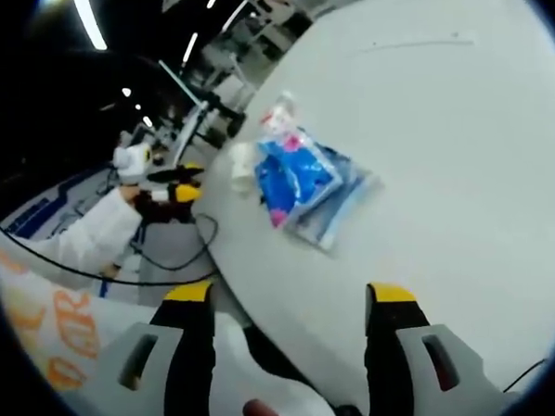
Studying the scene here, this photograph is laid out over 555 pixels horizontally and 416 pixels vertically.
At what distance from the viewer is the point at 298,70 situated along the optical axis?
0.493 metres

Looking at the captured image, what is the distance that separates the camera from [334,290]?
19.4 cm

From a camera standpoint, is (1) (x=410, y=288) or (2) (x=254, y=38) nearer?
(1) (x=410, y=288)

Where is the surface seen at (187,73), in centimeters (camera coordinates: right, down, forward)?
(-217.4, -314.1, 349.8)

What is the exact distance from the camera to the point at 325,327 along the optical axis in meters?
0.182

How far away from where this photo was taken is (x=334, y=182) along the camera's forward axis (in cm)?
20.8

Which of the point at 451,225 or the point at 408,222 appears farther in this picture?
the point at 408,222

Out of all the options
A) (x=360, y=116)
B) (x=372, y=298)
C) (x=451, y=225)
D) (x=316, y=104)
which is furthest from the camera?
(x=316, y=104)

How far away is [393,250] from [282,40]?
175.37 inches

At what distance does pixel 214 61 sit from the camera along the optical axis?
11.382ft

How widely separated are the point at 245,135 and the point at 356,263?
49.5cm

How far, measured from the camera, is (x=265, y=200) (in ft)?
0.932

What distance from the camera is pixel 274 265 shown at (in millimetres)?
274

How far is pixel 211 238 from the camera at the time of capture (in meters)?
0.461

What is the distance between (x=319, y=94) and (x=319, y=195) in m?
0.274

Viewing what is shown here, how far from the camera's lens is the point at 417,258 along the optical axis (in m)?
0.143

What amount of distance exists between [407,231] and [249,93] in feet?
5.634

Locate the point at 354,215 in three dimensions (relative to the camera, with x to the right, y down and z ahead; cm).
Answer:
(8.8, 0.9, 21.1)

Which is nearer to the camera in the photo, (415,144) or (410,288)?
(410,288)

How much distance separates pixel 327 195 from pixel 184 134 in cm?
62.9

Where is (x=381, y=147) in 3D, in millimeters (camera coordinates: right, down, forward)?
(130, -74, 212)

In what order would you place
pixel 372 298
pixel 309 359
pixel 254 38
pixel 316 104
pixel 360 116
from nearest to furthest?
1. pixel 372 298
2. pixel 309 359
3. pixel 360 116
4. pixel 316 104
5. pixel 254 38

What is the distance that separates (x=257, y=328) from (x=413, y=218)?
0.249m
